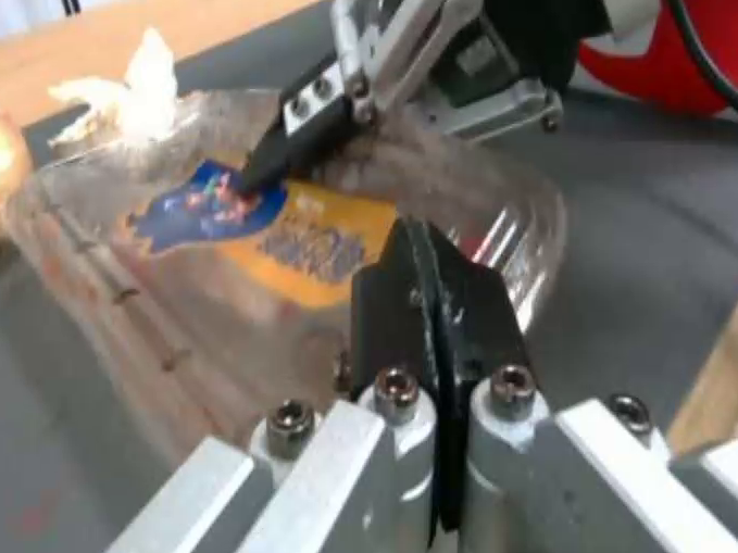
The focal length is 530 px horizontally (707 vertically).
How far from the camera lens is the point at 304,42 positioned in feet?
1.380

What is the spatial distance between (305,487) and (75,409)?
142mm

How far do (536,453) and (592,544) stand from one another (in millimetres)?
14

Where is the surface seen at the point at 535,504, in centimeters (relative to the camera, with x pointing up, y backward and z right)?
(-2.9, -9.0, 2.8)

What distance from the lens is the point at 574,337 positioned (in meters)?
0.182

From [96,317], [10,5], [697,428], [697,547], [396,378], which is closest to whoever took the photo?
[697,547]

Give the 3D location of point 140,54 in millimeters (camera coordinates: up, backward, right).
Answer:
(90, -281, -123)

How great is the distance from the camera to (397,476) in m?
0.092

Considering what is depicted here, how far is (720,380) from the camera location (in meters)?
0.166

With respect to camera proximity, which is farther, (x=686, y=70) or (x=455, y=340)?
(x=686, y=70)

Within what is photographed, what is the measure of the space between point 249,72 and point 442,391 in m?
0.325

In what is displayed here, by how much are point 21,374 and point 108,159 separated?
9.9 cm

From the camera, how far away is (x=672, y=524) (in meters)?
0.066

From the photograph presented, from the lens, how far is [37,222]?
0.727 ft

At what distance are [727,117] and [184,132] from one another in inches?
10.98

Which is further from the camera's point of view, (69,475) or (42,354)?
(42,354)

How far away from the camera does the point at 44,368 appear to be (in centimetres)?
19.7

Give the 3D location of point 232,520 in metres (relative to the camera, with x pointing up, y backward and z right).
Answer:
(-0.027, -0.077, -0.020)

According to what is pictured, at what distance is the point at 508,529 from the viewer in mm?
96

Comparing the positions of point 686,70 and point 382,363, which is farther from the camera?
point 686,70

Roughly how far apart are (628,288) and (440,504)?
0.408ft

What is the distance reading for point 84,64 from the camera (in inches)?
17.85

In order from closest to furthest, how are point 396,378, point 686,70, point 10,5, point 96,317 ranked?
point 396,378 < point 96,317 < point 686,70 < point 10,5
